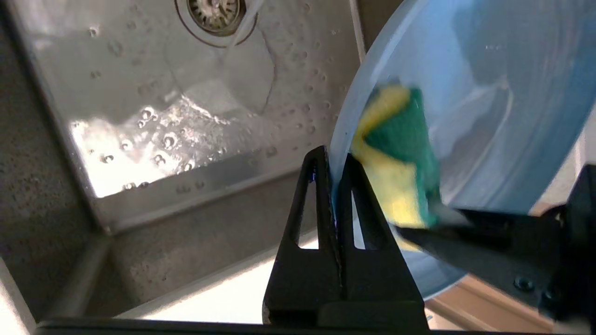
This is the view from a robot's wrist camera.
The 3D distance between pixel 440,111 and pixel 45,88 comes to 0.401 m.
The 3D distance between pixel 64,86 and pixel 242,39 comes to 0.226 m.
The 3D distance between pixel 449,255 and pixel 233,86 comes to 0.365 m.
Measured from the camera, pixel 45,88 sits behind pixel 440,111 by 0.172 m.
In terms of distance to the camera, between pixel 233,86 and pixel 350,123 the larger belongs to pixel 233,86.
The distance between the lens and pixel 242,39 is 0.430 m.
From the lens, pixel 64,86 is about 0.345 m away.
